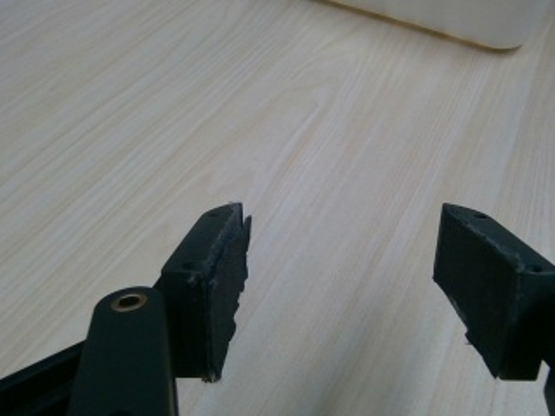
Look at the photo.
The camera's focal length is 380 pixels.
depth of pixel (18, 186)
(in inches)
9.5in
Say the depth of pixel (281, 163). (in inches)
9.0in
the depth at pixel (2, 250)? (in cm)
21.4cm
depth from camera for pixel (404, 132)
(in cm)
23.1cm
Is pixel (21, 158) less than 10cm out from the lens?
Nope
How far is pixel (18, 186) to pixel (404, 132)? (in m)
0.240m
